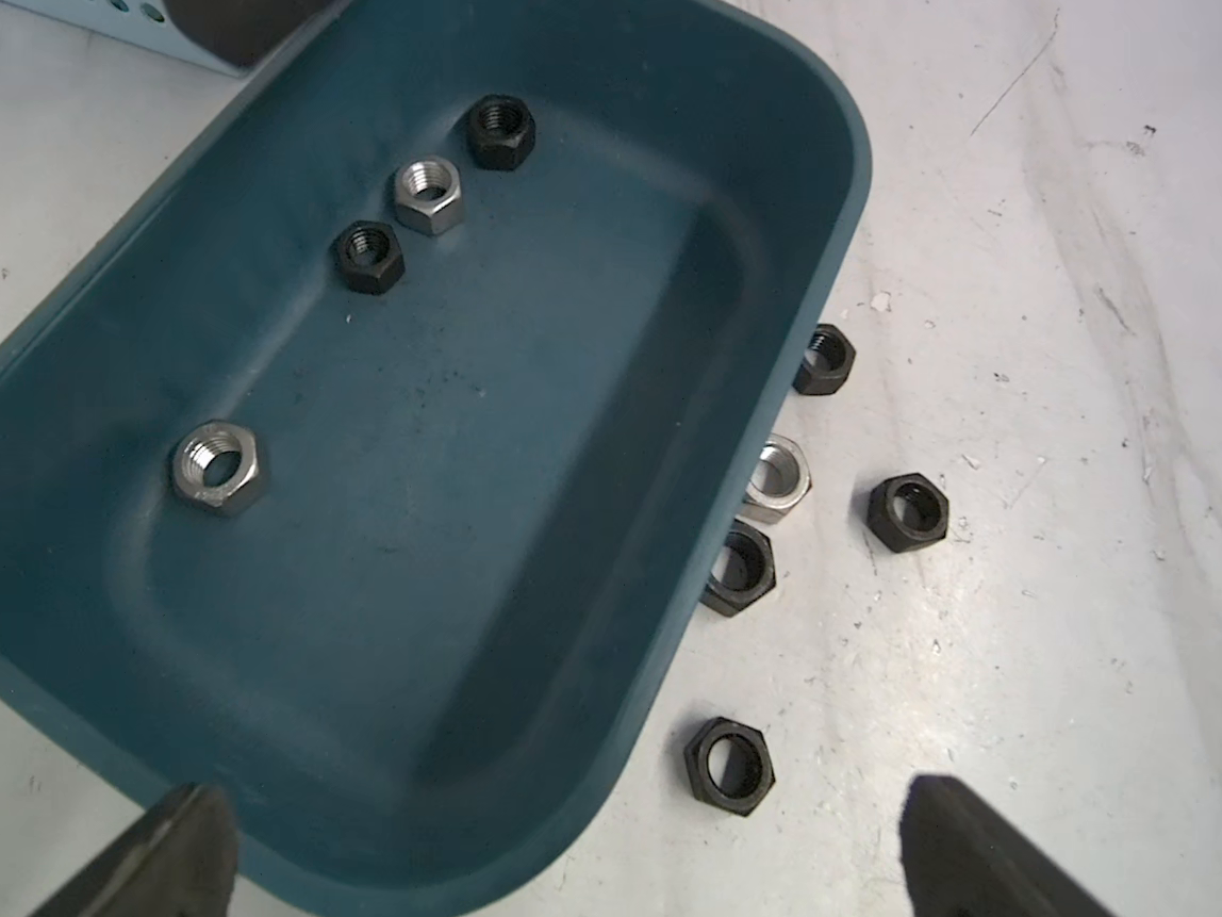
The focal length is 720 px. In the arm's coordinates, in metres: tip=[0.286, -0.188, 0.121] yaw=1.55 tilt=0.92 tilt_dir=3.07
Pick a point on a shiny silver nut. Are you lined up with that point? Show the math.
Shiny silver nut: pixel (777, 485)
Spot straight below the gripper: (514, 787)
Offset right in the image ~ 0.083 m
Offset up in the image ~ 0.080 m
Image right, in the arm's axes = (cos(yaw), sin(yaw)) = (cos(1.55), sin(1.55)) = (0.021, 1.000)
Image up, in the arm's axes = (-sin(yaw), cos(yaw)) = (-1.000, 0.021)
Move = offset right * image right + offset up * image up = 0.083 * (0.021, 1.000) + 0.080 * (-1.000, 0.021) = (-0.078, 0.085) m
Target = tip + move = (0.286, -0.188) + (-0.078, 0.085) = (0.208, -0.103) m
Length of the move = sqrt((-0.078)**2 + 0.085**2) = 0.115 m
Lined up (within 0.02 m)? 0.115 >= 0.02, so no
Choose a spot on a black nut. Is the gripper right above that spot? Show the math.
Black nut: pixel (905, 507)
Spot straight below the gripper: (514, 787)
Offset right in the image ~ 0.124 m
Offset up in the image ~ 0.074 m
Image right, in the arm's axes = (cos(yaw), sin(yaw)) = (cos(1.55), sin(1.55)) = (0.021, 1.000)
Image up, in the arm's axes = (-sin(yaw), cos(yaw)) = (-1.000, 0.021)
Move = offset right * image right + offset up * image up = 0.124 * (0.021, 1.000) + 0.074 * (-1.000, 0.021) = (-0.071, 0.126) m
Target = tip + move = (0.286, -0.188) + (-0.071, 0.126) = (0.215, -0.062) m
Length of the move = sqrt((-0.071)**2 + 0.126**2) = 0.145 m
Lined up (within 0.02 m)? 0.145 >= 0.02, so no
